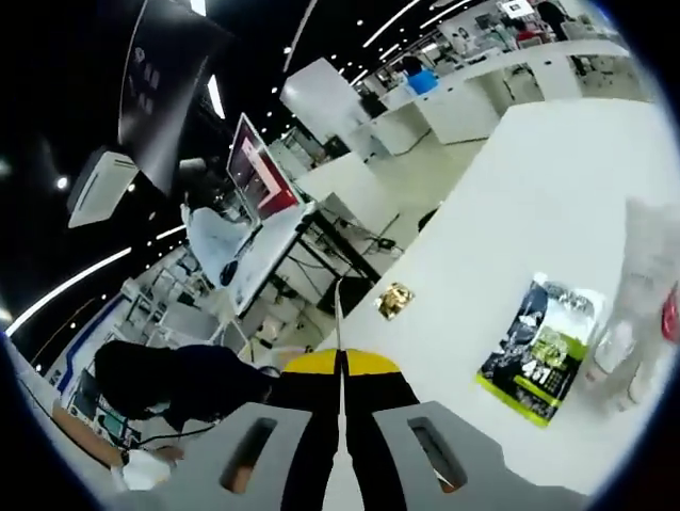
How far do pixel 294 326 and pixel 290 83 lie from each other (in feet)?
13.882

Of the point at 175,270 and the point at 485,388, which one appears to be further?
the point at 175,270

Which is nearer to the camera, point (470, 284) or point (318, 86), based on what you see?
point (470, 284)

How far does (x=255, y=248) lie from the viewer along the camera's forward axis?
0.601m

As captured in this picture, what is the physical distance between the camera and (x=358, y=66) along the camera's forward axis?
391.4 cm

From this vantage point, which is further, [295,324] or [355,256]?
[295,324]

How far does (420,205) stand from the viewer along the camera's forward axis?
1961mm

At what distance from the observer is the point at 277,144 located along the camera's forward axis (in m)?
4.804

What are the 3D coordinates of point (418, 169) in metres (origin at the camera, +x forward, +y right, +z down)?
(2.519, 0.965, -1.062)

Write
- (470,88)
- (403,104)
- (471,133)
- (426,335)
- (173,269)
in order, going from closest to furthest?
(426,335) → (470,88) → (471,133) → (403,104) → (173,269)

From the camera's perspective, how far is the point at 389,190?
265.2cm

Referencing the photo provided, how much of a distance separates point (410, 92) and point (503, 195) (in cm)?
283.7

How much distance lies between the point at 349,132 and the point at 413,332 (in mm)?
4302

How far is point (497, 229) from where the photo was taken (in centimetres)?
32.5

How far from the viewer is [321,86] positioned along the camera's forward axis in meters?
3.468

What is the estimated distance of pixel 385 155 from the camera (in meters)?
3.873

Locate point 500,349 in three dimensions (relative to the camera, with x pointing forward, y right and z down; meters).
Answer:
(0.201, 0.190, 0.113)

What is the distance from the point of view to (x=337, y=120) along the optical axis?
12.220 ft

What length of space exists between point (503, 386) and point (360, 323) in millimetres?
273

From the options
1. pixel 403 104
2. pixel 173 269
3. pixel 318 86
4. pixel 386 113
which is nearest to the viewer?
pixel 403 104

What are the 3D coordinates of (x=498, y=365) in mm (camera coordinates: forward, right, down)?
(189, 181, 128)

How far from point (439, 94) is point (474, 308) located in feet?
8.468

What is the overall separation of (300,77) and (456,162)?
3466 mm
